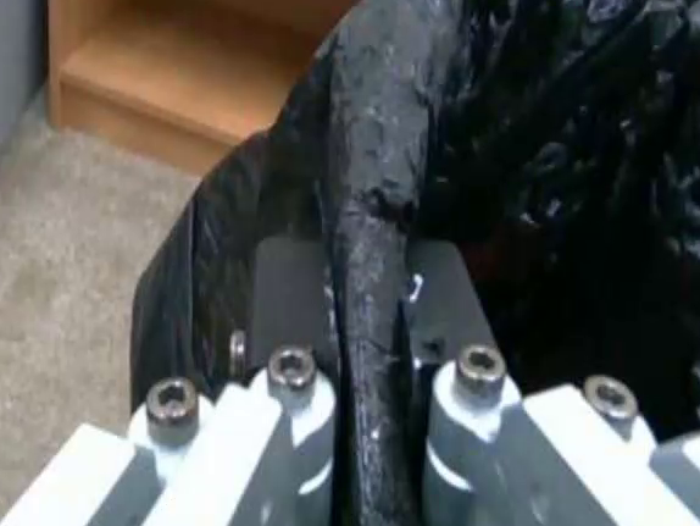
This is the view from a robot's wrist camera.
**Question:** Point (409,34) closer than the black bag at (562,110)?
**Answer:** yep

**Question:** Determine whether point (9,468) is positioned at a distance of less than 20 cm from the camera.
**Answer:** nope

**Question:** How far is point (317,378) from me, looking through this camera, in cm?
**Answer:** 9.2 cm from the camera.

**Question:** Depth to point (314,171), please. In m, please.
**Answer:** 0.129 m or so.

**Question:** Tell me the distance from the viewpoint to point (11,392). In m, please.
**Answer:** 0.501 m or so.

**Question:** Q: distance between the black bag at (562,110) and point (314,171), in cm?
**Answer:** Approximately 11.0 cm.

